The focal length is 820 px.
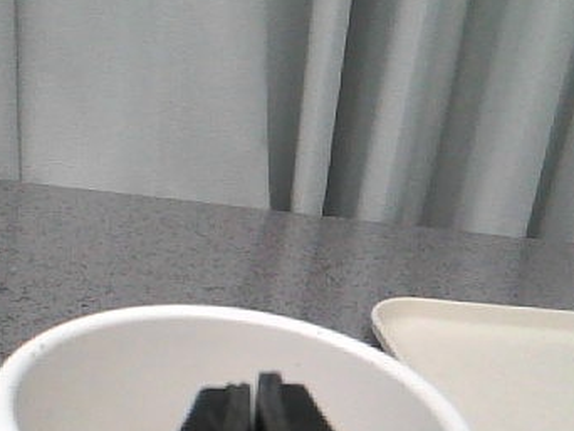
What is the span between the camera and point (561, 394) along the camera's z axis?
1.281 feet

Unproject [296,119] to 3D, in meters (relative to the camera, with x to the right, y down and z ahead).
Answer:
(0.007, -0.074, 0.645)

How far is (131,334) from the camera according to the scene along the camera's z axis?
19.7cm

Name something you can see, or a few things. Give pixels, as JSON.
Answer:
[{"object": "mug", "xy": [135, 406]}]

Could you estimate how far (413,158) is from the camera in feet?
2.232

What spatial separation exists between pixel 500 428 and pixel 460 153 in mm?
371

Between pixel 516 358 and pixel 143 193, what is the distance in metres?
0.315

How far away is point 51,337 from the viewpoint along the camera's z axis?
0.178 metres

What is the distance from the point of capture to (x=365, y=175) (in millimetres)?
671

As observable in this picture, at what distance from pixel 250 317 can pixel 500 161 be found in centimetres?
50.0

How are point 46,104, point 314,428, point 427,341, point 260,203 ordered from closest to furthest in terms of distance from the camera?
point 314,428 → point 427,341 → point 46,104 → point 260,203

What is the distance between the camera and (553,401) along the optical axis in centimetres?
38.3

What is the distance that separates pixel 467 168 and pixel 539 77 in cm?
8.9

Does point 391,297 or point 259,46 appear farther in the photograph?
point 259,46

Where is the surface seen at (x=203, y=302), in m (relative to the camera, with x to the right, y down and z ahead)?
(-0.045, 0.047, 0.438)

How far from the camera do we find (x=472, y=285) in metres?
0.534

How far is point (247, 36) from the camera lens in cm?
60.4

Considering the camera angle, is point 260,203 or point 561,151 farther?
point 561,151
